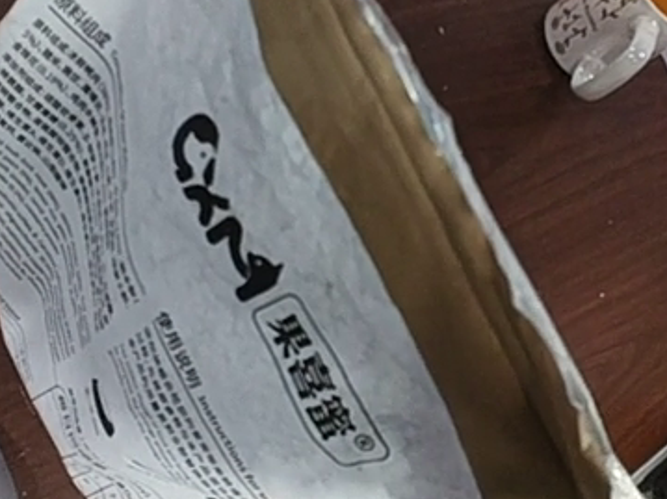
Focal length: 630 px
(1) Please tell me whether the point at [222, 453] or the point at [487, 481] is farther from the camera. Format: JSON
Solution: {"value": "point at [222, 453]"}
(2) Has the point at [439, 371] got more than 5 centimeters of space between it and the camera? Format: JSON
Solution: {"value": true}
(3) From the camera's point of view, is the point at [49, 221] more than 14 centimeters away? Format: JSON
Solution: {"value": true}
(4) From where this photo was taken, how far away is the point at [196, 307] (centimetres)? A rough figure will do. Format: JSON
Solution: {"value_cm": 14}
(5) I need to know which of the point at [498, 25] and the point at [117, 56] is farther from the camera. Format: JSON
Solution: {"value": "point at [498, 25]"}
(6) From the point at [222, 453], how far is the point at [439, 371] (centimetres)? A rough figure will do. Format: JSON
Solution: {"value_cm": 6}
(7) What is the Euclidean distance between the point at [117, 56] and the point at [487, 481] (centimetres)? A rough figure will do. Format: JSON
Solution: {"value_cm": 14}
